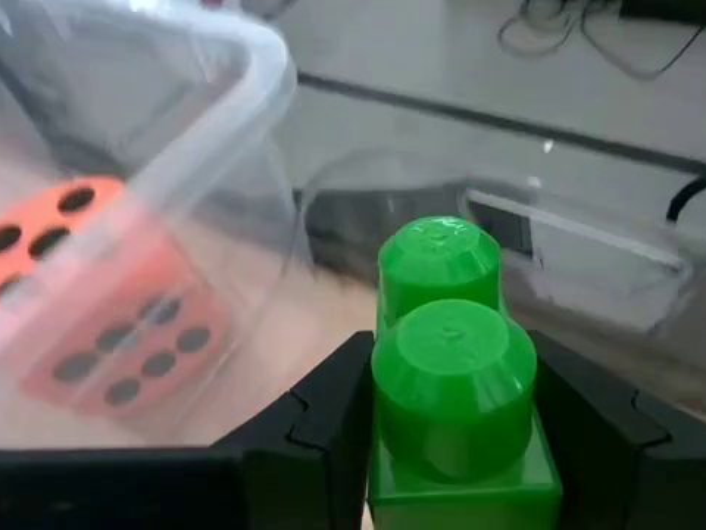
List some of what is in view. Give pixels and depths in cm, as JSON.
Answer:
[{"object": "green brick", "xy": [449, 367], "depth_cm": 7.0}]

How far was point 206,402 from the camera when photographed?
0.807 ft

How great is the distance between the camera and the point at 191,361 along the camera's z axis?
260 mm

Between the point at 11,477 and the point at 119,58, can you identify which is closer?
the point at 11,477

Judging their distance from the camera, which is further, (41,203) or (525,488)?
(41,203)

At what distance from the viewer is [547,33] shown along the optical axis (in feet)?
5.69

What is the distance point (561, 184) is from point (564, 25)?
85.7 centimetres

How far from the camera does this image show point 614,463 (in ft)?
0.19

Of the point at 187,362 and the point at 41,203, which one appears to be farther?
the point at 187,362

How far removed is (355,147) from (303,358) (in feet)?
4.42

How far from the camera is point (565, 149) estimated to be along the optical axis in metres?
1.37

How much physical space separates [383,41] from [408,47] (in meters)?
0.11

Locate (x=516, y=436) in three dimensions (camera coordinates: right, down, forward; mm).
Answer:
(25, 27, 71)

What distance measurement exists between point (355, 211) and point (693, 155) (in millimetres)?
1420

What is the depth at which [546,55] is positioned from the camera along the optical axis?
165.7 cm

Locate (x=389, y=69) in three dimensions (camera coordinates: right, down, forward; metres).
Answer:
(0.138, -0.722, 1.761)

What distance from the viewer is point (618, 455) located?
0.06m

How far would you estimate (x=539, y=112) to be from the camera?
1490 millimetres
